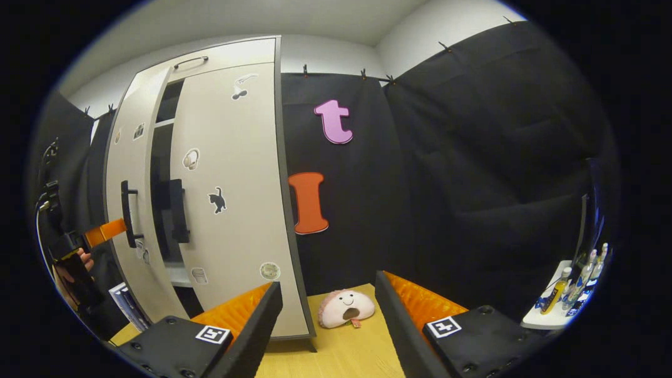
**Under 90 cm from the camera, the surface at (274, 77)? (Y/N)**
Y.

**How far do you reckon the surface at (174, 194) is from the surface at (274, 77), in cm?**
Around 38.2 cm.

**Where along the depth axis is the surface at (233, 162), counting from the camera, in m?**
Roughly 0.370 m.

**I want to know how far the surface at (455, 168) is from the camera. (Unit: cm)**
About 81.9 cm from the camera.

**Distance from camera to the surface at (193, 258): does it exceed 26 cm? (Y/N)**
Y.

